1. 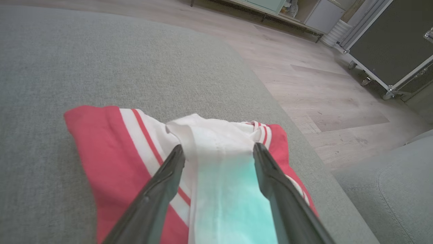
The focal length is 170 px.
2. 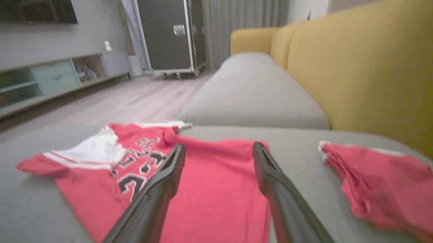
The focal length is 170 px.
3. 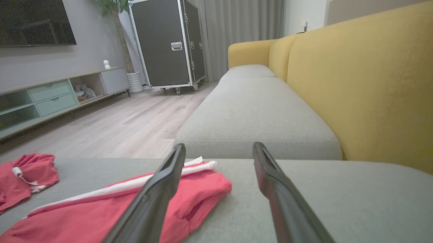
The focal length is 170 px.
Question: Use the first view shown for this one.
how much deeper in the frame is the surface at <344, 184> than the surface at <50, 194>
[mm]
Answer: 270

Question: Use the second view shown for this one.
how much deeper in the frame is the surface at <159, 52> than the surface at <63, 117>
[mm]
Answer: 902

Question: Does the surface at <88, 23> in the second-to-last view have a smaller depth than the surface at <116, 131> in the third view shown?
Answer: no

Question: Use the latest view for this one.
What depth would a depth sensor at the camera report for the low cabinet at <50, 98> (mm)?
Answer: 1673

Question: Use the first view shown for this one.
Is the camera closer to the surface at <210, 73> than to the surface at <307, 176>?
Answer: no

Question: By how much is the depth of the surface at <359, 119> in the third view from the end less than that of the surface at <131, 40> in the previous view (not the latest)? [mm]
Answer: 1596

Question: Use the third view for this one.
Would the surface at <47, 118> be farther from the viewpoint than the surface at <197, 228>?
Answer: yes

